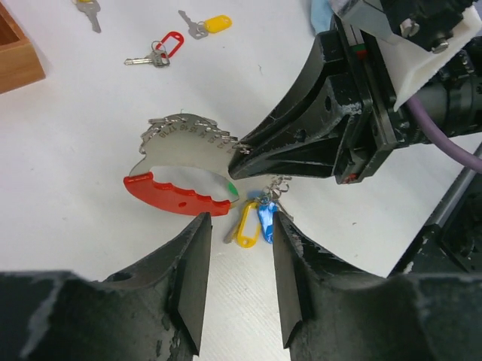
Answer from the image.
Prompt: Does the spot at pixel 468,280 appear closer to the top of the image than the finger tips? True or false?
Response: False.

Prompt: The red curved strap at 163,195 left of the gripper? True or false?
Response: true

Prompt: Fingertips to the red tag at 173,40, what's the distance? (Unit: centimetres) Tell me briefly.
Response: 31.7 centimeters in a straight line.

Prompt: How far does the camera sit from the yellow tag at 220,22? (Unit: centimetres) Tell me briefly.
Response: Close to 41.2 centimeters.

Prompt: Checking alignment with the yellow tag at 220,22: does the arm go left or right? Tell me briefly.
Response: Left!

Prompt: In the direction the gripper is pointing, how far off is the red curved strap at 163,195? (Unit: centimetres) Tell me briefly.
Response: 5.4 centimeters more.

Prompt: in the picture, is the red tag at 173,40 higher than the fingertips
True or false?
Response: True.

